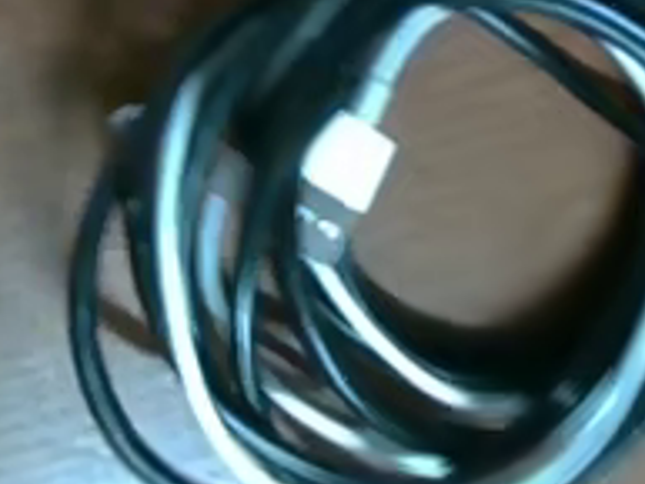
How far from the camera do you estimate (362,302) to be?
19.3cm

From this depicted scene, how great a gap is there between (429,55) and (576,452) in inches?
3.15

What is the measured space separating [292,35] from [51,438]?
8.6 centimetres

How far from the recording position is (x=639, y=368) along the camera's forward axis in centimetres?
20.5

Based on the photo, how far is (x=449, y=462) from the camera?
0.199m

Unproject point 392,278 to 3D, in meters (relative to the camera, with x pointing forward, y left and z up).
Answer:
(0.213, -0.014, -0.007)

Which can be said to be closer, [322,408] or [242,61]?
[242,61]

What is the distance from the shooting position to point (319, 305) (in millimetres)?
189

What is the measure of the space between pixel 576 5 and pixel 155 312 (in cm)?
9.0

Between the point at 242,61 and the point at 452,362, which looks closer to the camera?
the point at 242,61

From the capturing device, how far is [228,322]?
0.560ft

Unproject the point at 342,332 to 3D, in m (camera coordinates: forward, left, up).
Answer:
(0.193, -0.004, -0.016)

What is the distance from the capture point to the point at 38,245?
0.632 feet

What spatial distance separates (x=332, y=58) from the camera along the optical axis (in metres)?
0.173

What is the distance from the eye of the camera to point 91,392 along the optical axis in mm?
184

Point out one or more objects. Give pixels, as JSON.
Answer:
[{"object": "cables", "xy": [379, 482]}]

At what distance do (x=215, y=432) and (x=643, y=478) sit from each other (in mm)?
118
